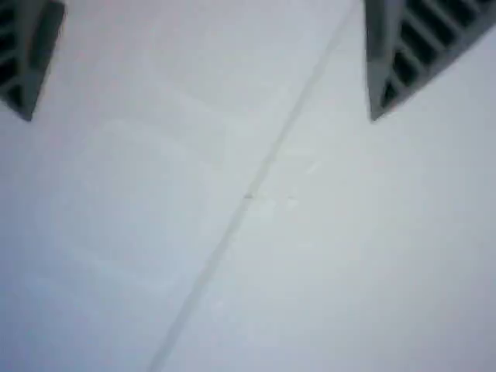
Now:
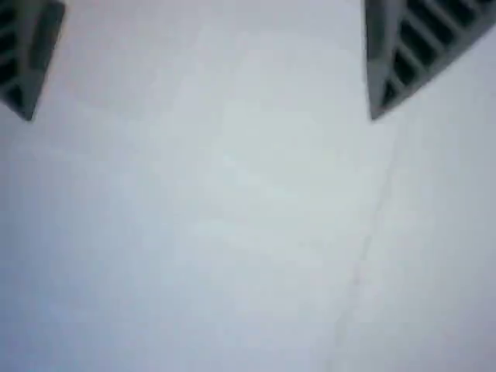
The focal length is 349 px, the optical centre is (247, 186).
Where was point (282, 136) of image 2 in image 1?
[326, 183]
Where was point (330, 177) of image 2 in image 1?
[367, 229]
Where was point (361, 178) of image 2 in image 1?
[397, 234]
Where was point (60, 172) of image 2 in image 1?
[117, 184]
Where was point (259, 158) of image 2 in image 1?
[302, 200]
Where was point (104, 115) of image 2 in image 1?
[166, 139]
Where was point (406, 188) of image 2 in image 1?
[439, 251]
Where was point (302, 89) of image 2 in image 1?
[351, 143]
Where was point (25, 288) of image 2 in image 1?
[62, 289]
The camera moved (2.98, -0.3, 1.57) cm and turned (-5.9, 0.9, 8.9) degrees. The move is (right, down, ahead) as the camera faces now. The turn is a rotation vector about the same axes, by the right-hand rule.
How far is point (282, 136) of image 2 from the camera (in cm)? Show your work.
In image 1: (326, 183)
Lens distortion: small
Without the rotation = (326, 183) rotated by (5.9, -0.9, -8.9) degrees = (317, 135)
Disparity in x = 317 − 282 = 35 px
Pixels from centre = 317 − 247 = 70 px
Depth = (focal length × move right − pixels from centre × move ahead) ÷ disparity = (349 × 2.98 − 70 × 1.57) ÷ 35 = (1040.02 − 109.9) ÷ 35 = 930.12 ÷ 35 = 26.6 cm
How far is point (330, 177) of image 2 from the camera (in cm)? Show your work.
In image 1: (367, 229)
Lens distortion: small
Without the rotation = (367, 229) rotated by (5.9, -0.9, -8.9) degrees = (363, 174)
Disparity in x = 363 − 330 = 33 px
Pixels from centre = 363 − 247 = 116 px
Depth = (focal length × move right − pixels from centre × move ahead) ÷ disparity = (349 × 2.98 − 116 × 1.57) ÷ 33 = (1040.02 − 182.12) ÷ 33 = 857.9 ÷ 33 = 26.0 cm
